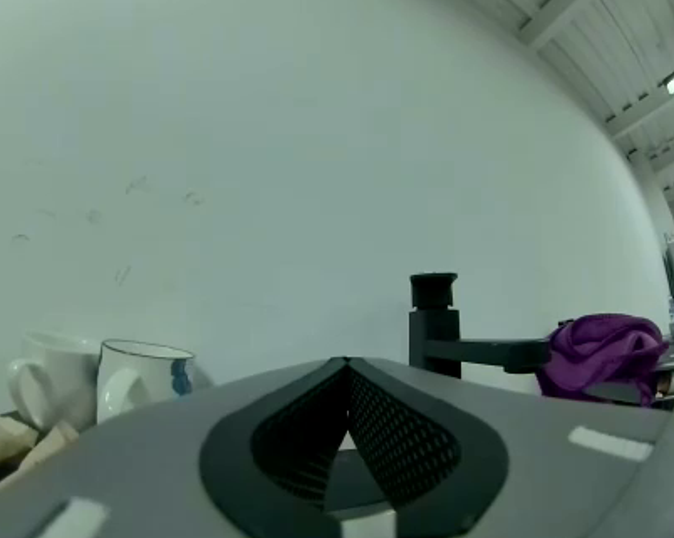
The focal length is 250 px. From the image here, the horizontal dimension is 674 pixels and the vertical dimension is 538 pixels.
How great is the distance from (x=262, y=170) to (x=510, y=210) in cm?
47.2

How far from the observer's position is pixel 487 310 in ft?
1.181

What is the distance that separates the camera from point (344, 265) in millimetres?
303

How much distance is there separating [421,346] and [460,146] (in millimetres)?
406

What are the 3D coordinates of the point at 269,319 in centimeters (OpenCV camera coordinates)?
(-7.1, 5.4, 26.2)

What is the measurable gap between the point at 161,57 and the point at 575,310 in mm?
966

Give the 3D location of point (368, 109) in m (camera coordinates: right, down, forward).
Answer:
(0.052, -0.271, 0.377)

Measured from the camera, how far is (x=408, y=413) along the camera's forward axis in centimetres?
7.2

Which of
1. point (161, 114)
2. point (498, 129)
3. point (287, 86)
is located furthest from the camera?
point (498, 129)

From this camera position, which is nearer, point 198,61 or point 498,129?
point 198,61

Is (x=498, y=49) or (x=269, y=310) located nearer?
(x=269, y=310)

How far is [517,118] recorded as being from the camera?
22.86 inches

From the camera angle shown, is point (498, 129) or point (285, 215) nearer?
point (285, 215)

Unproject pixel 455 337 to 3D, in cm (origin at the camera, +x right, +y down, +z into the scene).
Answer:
(12.1, 7.3, 24.6)

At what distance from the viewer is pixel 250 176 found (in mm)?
288

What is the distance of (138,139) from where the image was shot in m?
0.247

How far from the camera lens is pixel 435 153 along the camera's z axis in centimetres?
40.4

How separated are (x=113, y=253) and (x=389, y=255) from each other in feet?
1.062

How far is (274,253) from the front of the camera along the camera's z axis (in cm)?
27.9

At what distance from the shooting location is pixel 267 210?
0.286 m

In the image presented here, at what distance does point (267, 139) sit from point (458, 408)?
1.132 ft

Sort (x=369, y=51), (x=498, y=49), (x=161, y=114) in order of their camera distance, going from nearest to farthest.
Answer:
(x=161, y=114), (x=369, y=51), (x=498, y=49)

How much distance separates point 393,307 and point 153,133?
1.245 feet
